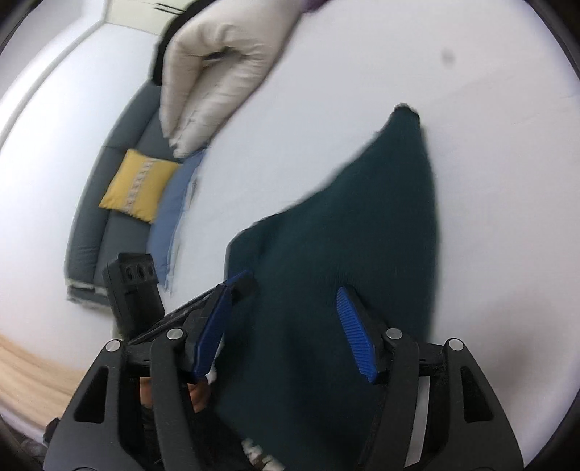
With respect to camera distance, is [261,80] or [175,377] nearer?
[175,377]

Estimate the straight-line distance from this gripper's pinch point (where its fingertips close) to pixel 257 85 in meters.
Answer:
0.615

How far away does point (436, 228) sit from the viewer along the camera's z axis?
118 mm

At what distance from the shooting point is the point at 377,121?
17.7 centimetres

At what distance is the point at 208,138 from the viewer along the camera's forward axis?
797 millimetres

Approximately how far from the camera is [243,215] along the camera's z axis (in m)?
0.366

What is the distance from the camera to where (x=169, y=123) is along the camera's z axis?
30.55 inches

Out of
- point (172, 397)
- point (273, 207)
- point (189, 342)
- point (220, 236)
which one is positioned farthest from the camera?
point (220, 236)

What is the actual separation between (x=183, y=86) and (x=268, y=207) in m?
0.648

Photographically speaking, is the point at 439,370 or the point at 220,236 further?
the point at 220,236

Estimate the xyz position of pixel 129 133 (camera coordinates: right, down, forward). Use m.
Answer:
(-1.192, -0.757, 1.271)

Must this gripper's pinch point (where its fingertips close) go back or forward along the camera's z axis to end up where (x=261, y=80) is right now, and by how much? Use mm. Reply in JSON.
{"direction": "forward", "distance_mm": 400}

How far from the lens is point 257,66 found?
19.29 inches

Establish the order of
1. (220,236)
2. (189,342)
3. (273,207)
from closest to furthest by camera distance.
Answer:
1. (189,342)
2. (273,207)
3. (220,236)

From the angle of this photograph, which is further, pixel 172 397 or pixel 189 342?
pixel 189 342

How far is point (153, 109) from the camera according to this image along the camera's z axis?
1.324m

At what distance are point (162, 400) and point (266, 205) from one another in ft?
0.921

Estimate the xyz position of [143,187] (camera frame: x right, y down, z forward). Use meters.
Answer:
(-0.929, -0.295, 1.227)

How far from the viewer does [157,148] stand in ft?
4.449

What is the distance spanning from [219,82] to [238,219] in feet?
1.678

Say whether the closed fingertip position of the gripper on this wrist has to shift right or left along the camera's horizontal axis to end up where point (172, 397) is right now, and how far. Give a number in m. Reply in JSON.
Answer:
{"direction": "left", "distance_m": 0.031}

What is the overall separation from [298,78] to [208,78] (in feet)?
1.428

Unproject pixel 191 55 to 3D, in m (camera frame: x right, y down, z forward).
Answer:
(-0.269, -0.509, 0.448)

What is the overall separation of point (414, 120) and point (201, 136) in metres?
0.826

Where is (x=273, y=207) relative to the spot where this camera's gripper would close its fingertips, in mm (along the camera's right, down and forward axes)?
(-16, -71, 163)

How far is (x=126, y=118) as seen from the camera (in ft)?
4.075

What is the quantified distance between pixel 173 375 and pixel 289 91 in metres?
0.452
